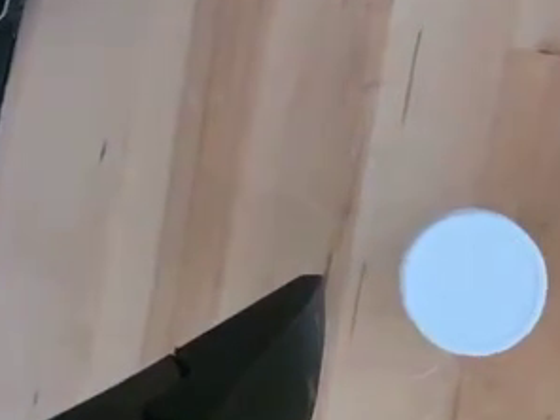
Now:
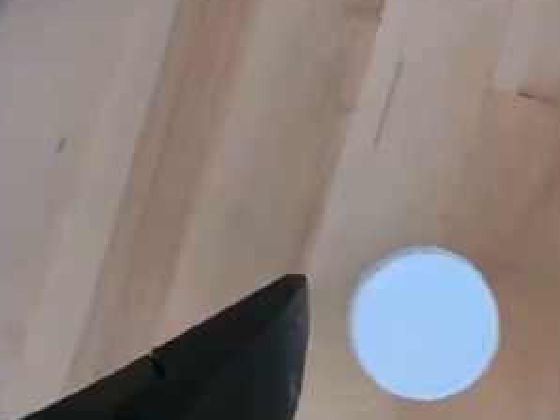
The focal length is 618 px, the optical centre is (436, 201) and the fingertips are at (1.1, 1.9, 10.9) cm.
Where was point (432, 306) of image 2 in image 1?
[480, 263]
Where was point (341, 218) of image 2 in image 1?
[378, 192]
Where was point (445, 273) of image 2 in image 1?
[488, 231]
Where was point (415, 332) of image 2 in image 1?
[466, 289]
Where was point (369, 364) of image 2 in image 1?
[423, 327]
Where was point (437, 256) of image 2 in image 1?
[479, 216]
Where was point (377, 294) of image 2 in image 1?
[424, 258]
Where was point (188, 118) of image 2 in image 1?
[218, 114]
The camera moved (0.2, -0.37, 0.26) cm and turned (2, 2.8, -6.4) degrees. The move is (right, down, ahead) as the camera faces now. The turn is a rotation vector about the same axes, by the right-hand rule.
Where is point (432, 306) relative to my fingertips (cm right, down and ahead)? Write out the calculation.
Match in image 1: (480, 263)
Lens distortion: small
Without the rotation = (480, 263) rotated by (-2, -2.8, 6.4) degrees = (442, 288)
Parallax in y = 288 - 306 = -18 px
Pixels from centre = 288 - 201 = 87 px
Depth = (focal length × move down - pixels from centre × move ahead) / parallax = (618 × (-0.37) - 87 × 0.26) / (-18) = (-228.66 - 22.62) / (-18) = -251.28 / (-18) = 14.0 cm
Right of the camera = (x - centre x) × depth / focal length = (432 - 436) × 14.0 / 618 = -0.1 cm
Down from the camera = (y - centre y) × depth / focal length = (306 - 201) × 14.0 / 618 = 2.4 cm
Offset = (right, down, depth) - fingertips = (-0.1, 2.4, 14.0) - (1.1, 1.9, 10.9) = (-1.2, 0.5, 3.1) cm
Would closing now pinch that exact spot? no
